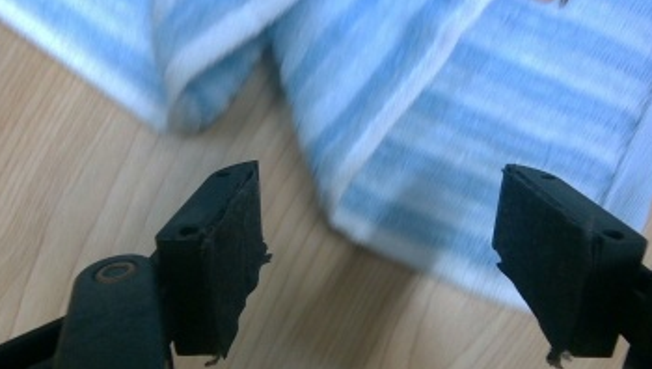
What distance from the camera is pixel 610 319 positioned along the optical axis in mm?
68

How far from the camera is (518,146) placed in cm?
12.7

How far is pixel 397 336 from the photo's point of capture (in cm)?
13.6

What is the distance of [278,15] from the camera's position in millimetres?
127

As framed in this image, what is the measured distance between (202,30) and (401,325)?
115 mm

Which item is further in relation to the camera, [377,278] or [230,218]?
[377,278]

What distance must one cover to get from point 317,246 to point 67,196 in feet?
0.288

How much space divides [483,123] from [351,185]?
4.7 cm

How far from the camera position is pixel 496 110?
0.417ft

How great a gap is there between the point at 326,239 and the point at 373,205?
0.063 feet

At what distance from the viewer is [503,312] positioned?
133mm

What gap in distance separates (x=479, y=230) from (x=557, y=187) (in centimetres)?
5.0

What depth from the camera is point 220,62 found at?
130mm

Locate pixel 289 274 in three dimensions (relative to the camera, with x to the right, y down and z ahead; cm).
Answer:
(-1.2, 3.1, 13.8)

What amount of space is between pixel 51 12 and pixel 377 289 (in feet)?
0.471

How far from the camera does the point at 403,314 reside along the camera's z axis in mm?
136

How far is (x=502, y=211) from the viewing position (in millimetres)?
95

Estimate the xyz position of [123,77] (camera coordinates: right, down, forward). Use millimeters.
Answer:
(-67, -36, 135)

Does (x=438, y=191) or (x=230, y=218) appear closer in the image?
(x=230, y=218)

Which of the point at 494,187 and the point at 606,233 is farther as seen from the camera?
the point at 494,187

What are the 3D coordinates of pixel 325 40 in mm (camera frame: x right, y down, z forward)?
(0, -45, 125)
